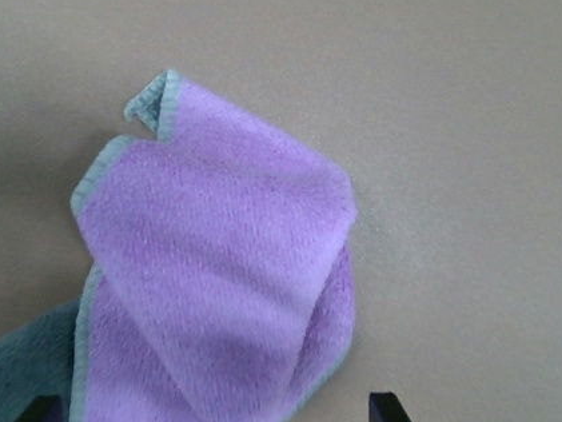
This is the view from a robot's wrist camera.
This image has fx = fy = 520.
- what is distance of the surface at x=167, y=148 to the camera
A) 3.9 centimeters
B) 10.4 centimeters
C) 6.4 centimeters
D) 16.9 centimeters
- D) 16.9 centimeters
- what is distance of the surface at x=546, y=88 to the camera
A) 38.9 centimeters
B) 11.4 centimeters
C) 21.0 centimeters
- C) 21.0 centimeters
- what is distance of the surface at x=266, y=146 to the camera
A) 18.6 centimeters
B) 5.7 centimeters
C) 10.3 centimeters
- A) 18.6 centimeters
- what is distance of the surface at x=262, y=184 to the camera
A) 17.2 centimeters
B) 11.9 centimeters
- A) 17.2 centimeters
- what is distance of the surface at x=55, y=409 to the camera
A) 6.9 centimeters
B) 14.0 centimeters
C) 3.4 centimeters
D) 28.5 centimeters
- B) 14.0 centimeters
